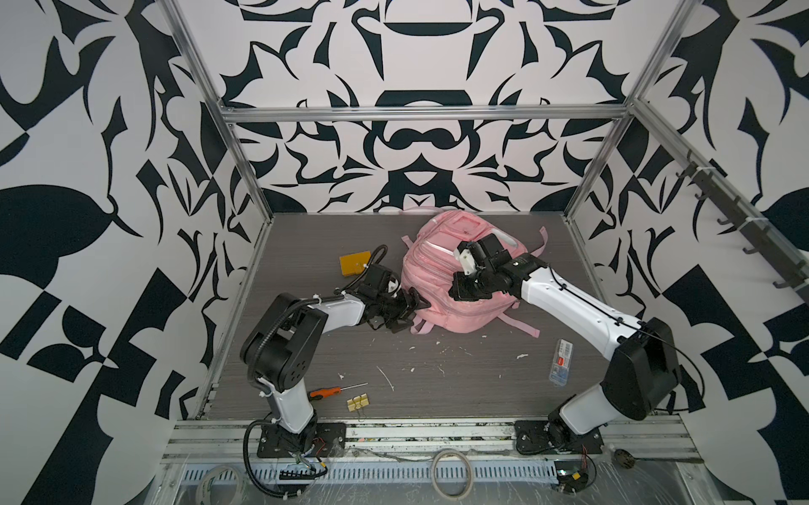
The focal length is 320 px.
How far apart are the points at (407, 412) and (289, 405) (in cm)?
33.7
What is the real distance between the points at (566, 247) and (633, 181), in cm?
29.7
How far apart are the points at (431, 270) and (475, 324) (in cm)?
19.0
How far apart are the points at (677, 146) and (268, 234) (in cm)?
127.2
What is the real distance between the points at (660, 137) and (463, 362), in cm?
77.7
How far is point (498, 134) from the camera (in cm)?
103.7
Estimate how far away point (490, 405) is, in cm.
81.0
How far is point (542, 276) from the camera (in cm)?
57.4
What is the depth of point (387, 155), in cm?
109.5
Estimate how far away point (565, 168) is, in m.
1.143
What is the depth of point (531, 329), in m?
0.933
